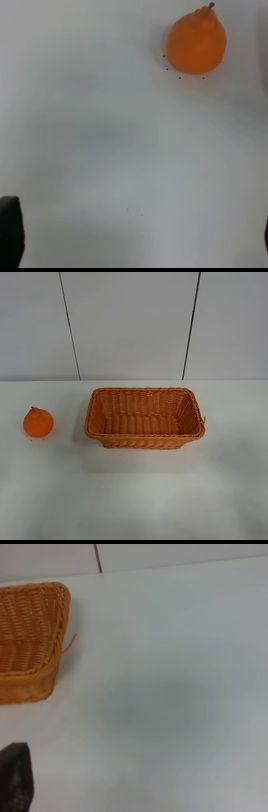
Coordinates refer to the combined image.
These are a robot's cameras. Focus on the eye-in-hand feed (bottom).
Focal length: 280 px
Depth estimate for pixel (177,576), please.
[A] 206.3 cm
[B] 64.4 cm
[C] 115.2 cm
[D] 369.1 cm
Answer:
B
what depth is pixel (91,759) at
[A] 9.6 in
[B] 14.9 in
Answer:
B
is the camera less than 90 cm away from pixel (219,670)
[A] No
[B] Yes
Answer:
B
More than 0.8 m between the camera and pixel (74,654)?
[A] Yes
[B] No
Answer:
B
